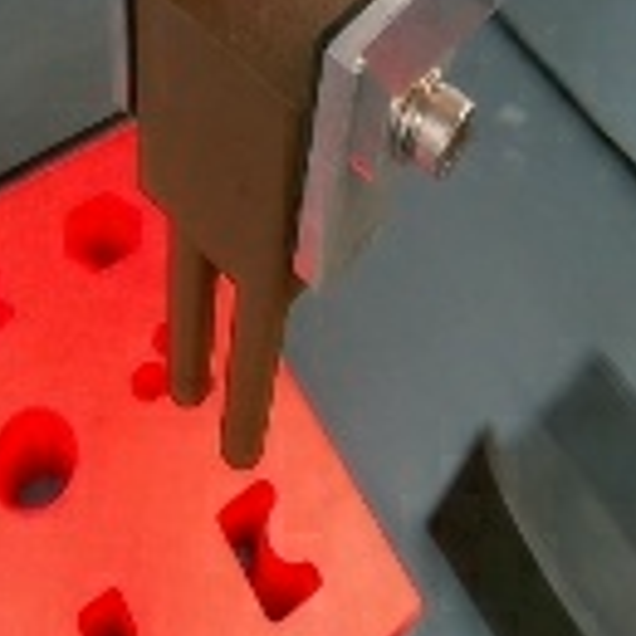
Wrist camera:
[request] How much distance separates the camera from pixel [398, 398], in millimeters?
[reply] Approximately 417 mm.
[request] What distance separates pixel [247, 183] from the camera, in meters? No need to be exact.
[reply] It's 0.13 m away.
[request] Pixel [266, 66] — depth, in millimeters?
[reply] Somewhere near 122 mm.
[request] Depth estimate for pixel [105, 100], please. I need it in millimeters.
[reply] 449 mm, roughly.
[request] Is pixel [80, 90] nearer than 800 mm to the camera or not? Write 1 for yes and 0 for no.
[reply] 1
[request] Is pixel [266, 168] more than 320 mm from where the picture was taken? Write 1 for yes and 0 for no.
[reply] 0
